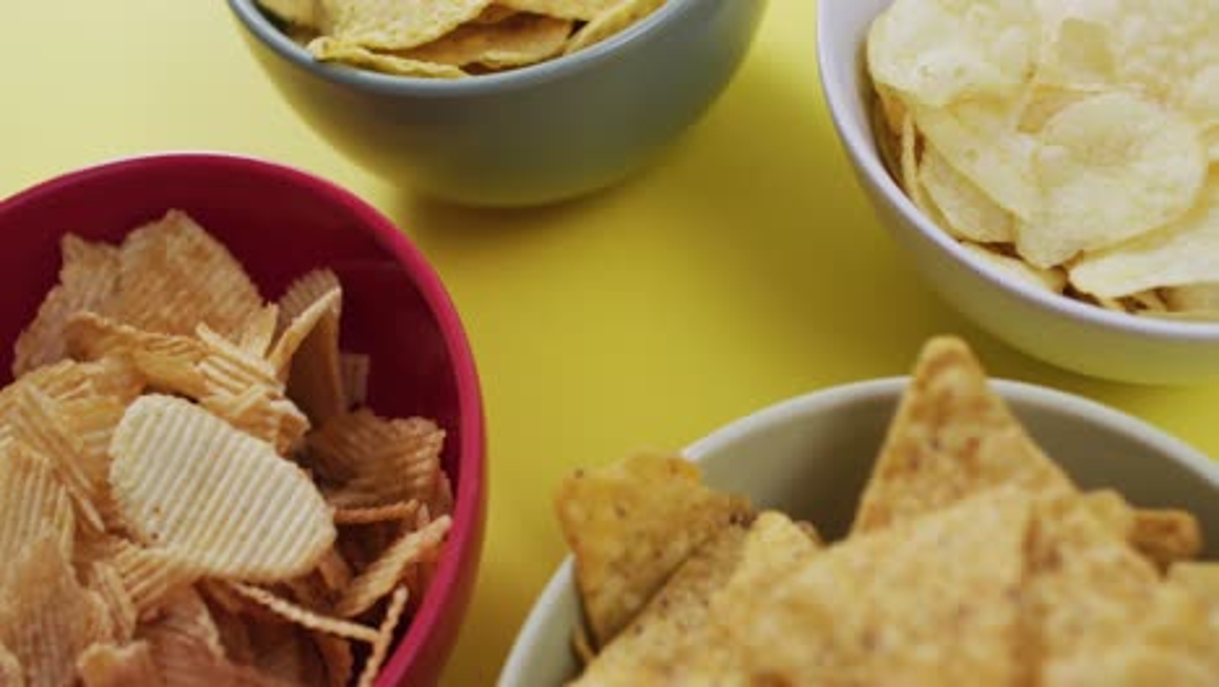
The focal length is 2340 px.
the ridged potato chip at <214, 493> actual length - 4.9 cm
the ridged potato chip at <214, 493> depth (from camera) - 48.0 cm
depth to the golden brown chip at <952, 443> - 42.3 cm
